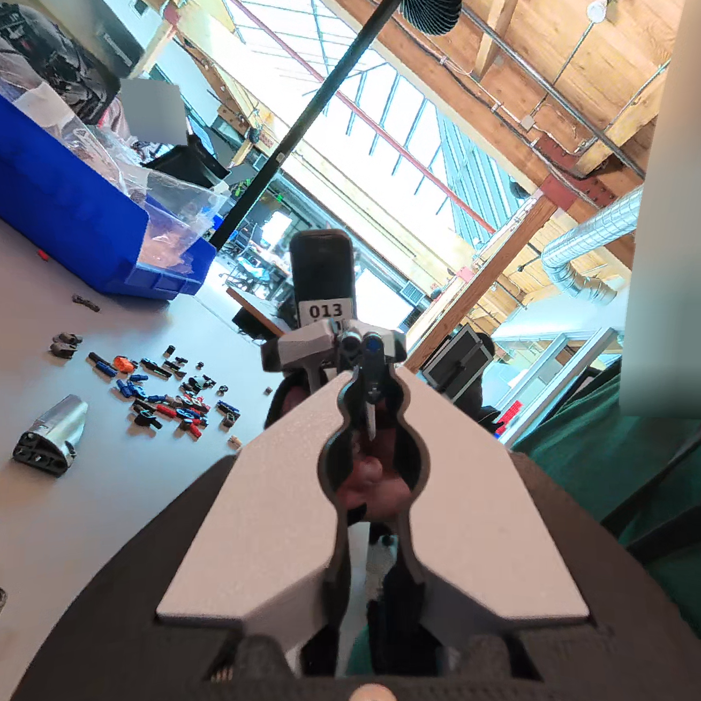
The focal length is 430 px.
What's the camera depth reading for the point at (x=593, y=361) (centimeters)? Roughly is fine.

417

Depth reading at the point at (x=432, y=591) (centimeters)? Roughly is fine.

6

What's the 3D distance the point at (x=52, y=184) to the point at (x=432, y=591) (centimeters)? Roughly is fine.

56

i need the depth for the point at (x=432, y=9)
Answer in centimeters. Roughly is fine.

169

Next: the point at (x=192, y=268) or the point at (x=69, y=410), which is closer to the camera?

point at (x=69, y=410)

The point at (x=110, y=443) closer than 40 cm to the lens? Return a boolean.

true

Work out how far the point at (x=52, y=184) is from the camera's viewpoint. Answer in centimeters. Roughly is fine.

49

